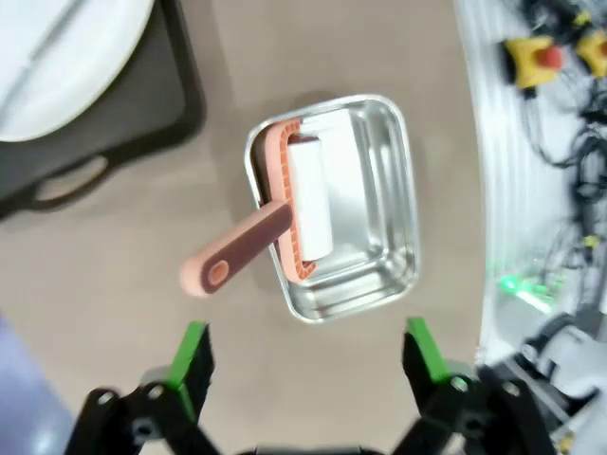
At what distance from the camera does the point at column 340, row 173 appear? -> 0.320 m
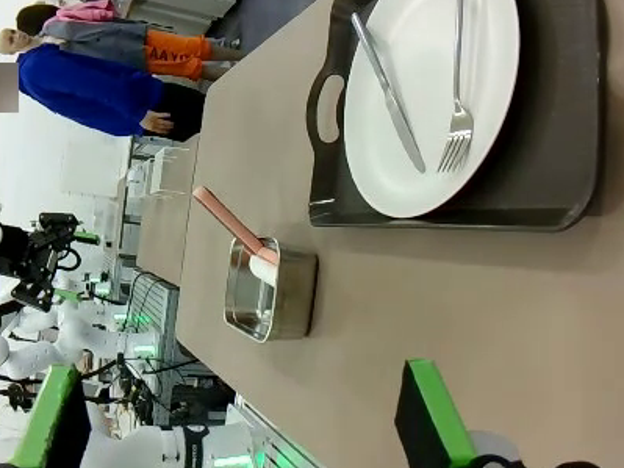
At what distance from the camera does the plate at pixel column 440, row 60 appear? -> 0.490 m
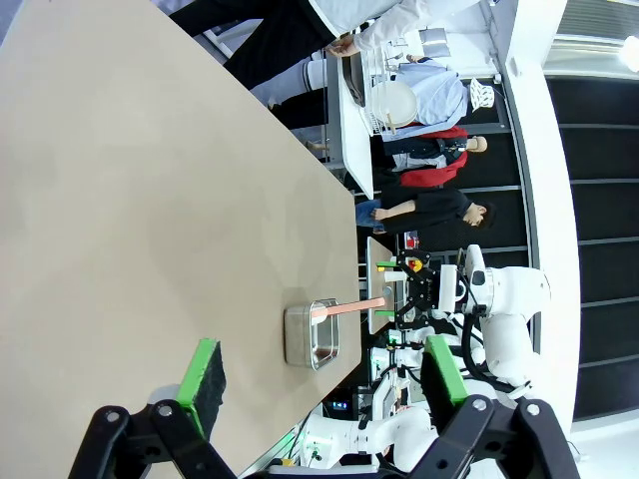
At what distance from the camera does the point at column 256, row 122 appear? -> 0.581 m
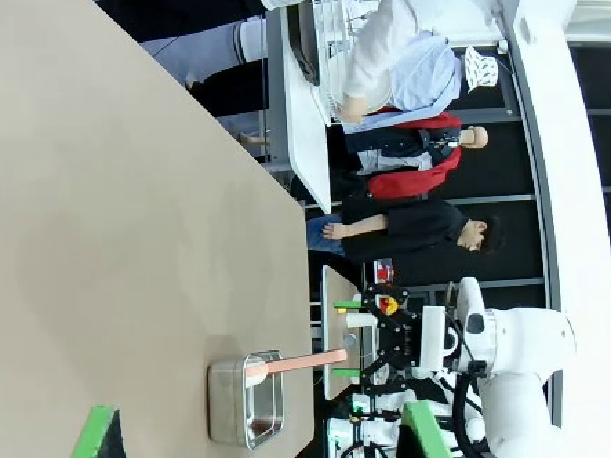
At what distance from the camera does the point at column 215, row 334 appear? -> 0.656 m
